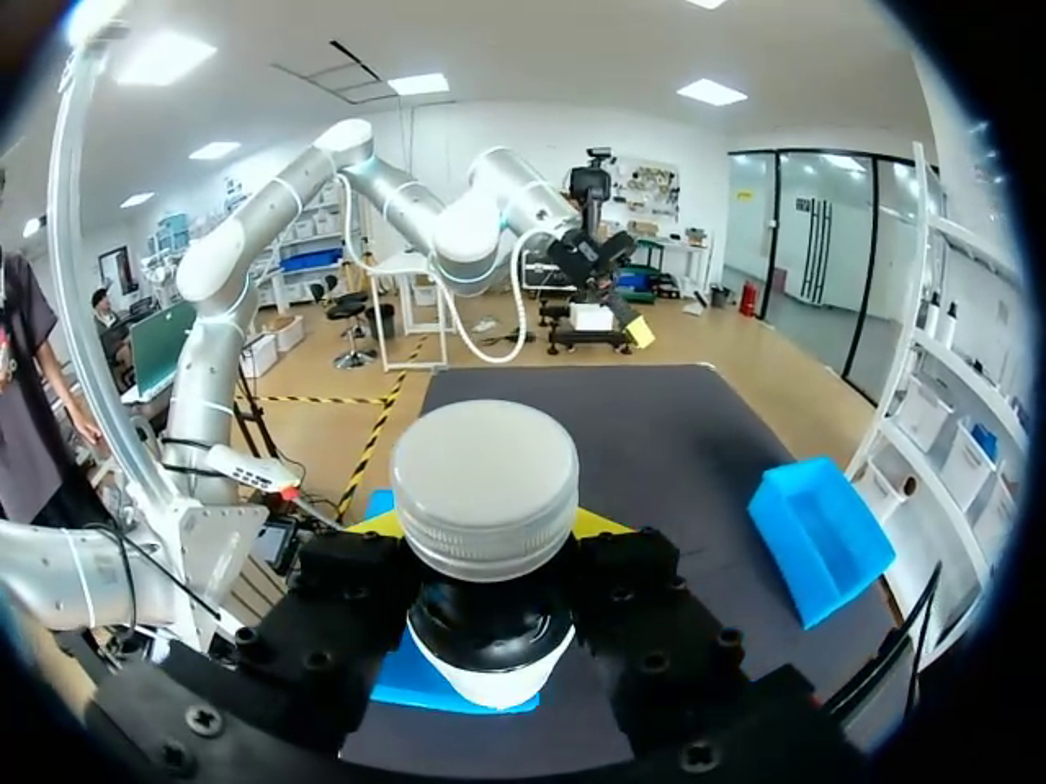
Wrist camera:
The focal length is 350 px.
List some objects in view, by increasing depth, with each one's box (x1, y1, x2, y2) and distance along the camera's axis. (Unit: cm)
- white storage bin: [240, 335, 278, 379]; 228.9 cm
- black stool: [309, 283, 374, 369]; 244.3 cm
- white box: [570, 302, 615, 332]; 257.8 cm
- white storage bin: [268, 315, 306, 353]; 278.3 cm
- white storage bin: [314, 211, 338, 235]; 346.5 cm
- red fire extinguisher: [739, 281, 758, 317]; 359.5 cm
- blue plastic bin: [279, 248, 342, 273]; 361.1 cm

